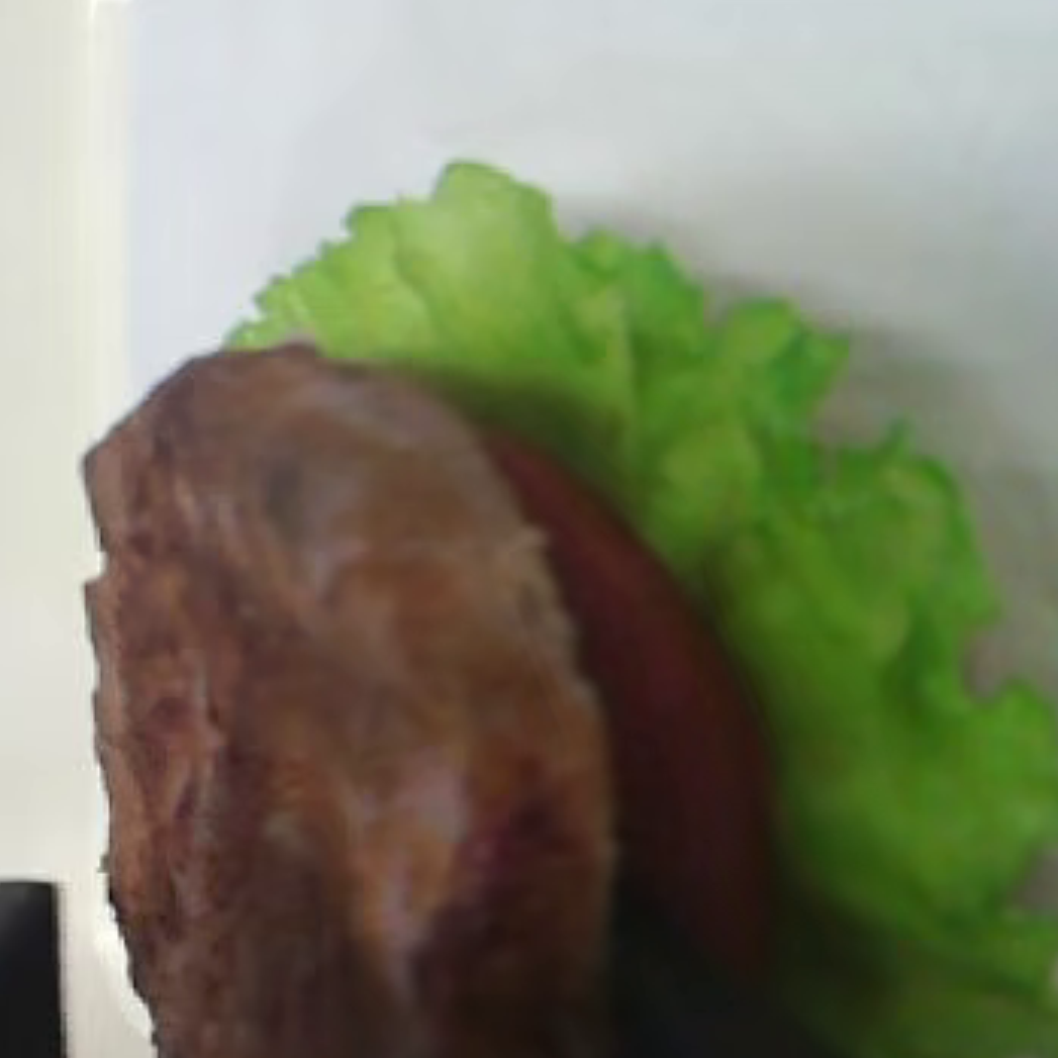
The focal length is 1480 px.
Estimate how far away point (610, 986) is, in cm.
10.4
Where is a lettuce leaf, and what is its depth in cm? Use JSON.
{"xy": [832, 562], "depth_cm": 11.1}
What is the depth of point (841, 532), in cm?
10.9
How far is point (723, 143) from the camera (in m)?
0.140
